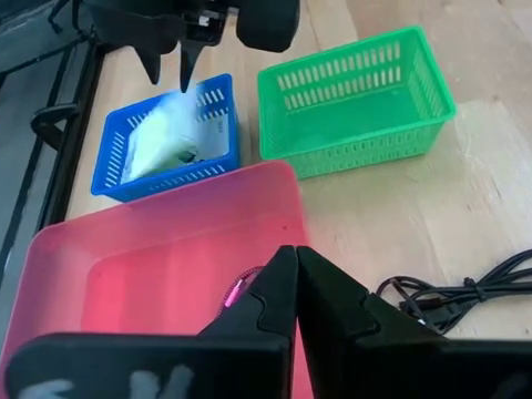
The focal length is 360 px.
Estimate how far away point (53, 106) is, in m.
0.50
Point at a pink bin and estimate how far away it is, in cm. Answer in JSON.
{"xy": [134, 266], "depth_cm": 35.9}
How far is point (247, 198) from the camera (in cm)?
31.9
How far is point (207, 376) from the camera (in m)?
0.04
